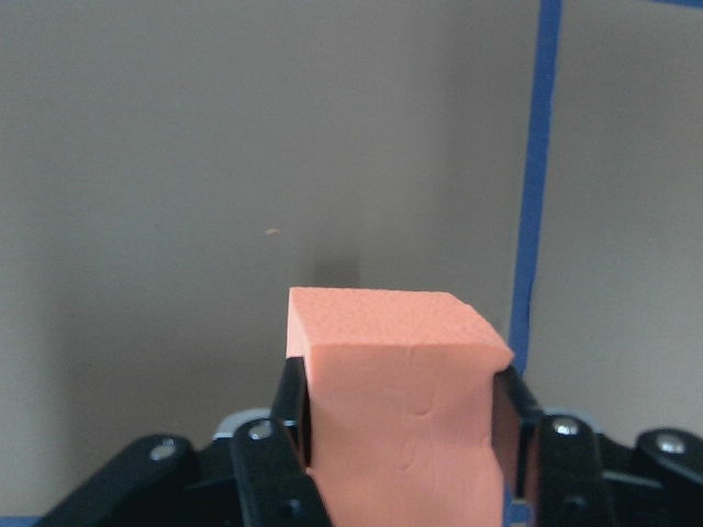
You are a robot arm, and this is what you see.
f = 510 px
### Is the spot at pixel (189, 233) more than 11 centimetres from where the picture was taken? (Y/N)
Y

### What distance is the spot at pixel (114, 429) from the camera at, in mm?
approx. 213 millimetres

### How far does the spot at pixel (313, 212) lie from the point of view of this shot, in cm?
approx. 21.3 centimetres

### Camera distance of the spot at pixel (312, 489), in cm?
approx. 8.4 centimetres

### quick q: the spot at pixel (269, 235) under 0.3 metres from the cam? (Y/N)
Y

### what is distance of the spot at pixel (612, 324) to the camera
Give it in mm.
approx. 238 millimetres

